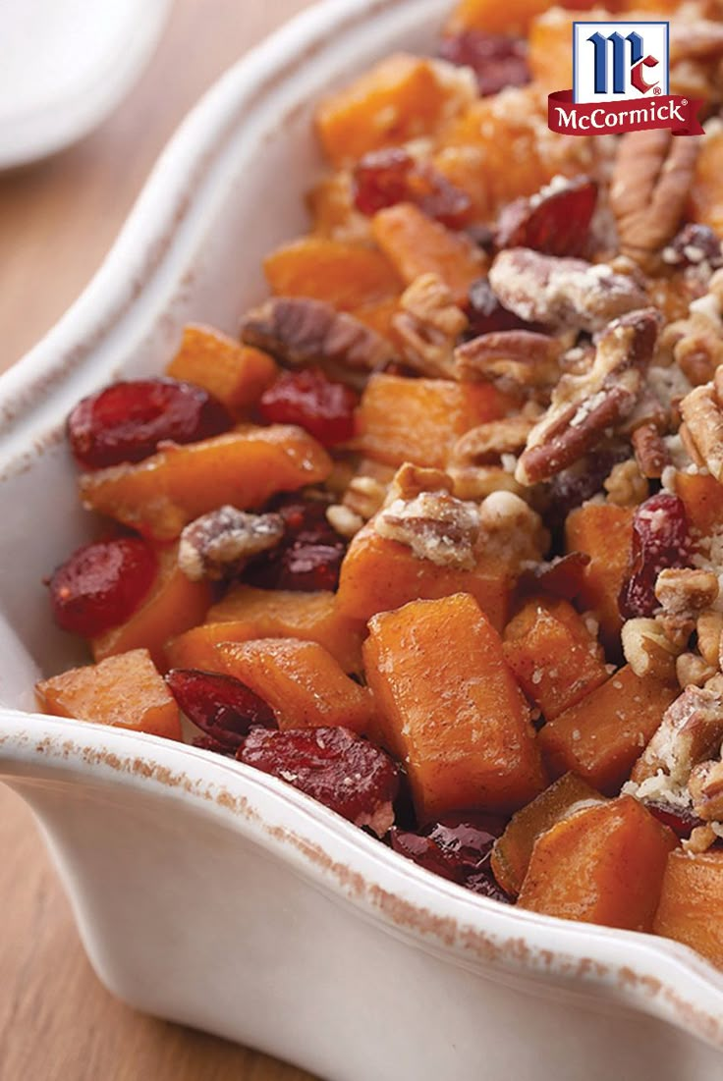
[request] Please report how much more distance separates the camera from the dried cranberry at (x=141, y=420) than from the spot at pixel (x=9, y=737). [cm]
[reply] Around 4.7 centimetres.
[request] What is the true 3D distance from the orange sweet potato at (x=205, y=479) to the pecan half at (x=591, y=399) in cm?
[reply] Around 5.6 centimetres.
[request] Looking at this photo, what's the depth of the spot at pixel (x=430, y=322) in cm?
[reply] Around 33.9 centimetres.
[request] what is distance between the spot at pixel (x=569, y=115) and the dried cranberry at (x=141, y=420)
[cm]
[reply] Around 7.8 centimetres.
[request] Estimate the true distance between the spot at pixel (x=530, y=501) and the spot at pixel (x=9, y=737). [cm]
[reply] Around 8.1 centimetres.
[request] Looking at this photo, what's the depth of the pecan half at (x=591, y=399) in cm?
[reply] Around 31.0 centimetres.
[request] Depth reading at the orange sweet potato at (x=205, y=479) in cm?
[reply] Around 32.4 centimetres.
